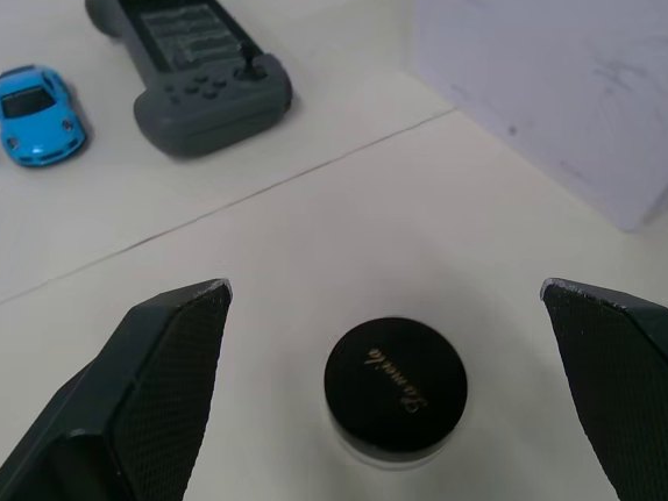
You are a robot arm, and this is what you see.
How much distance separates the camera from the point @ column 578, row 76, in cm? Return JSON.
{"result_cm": 21.4}
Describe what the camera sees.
A pale surface with a thin dark seam holds a small round container with a black lid, a toy car and a dark grey device with a screen and buttons. A pale, box-like object stands at the upper right. Two dark, textured gripper fingers reach in from the lower left and right.
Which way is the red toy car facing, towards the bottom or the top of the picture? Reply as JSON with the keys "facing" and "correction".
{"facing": "bottom", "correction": "The toy car is blue, not red."}
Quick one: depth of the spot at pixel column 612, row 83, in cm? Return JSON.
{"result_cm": 20.2}
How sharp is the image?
Somewhat soft and grainy.
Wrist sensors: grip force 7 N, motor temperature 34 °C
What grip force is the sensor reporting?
The grip force is 7 N.
